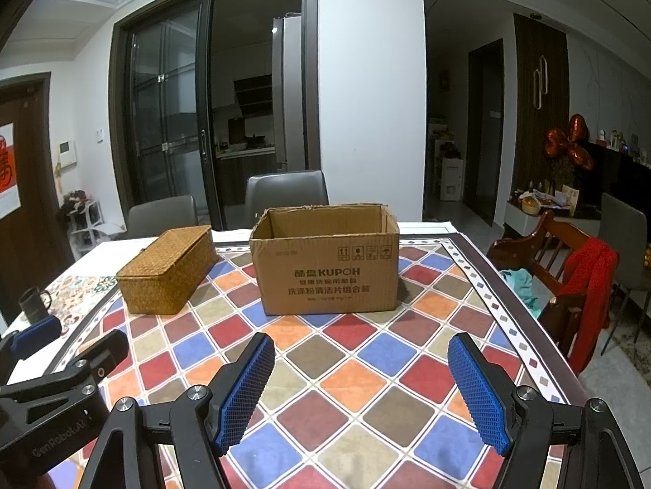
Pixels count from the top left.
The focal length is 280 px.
Measure the width of the cardboard box at (318, 258) from the image. Approx. 227 mm.
Depth of the cardboard box at (318, 258) from the viewer? Approx. 423 mm.
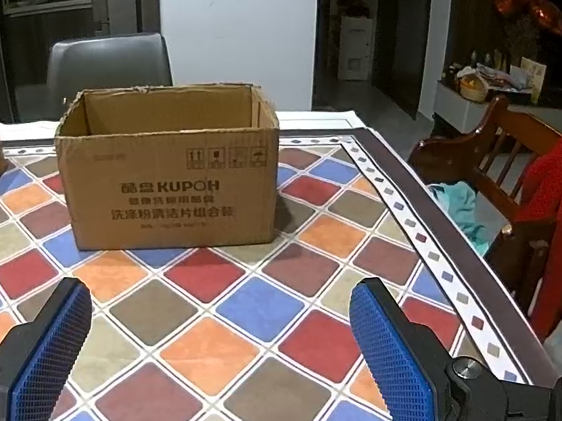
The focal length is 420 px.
Depth of the cardboard box at (159, 167) from the viewer? Approx. 423 mm.
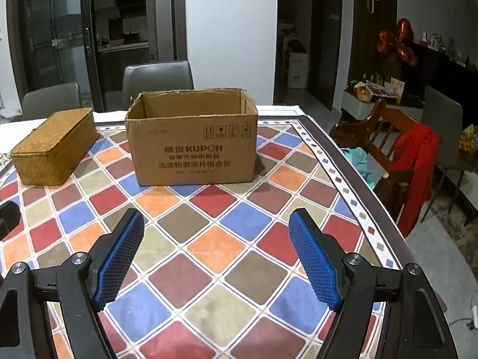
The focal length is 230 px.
Depth of the box at (186, 137) from the viewer? Approx. 401 mm.
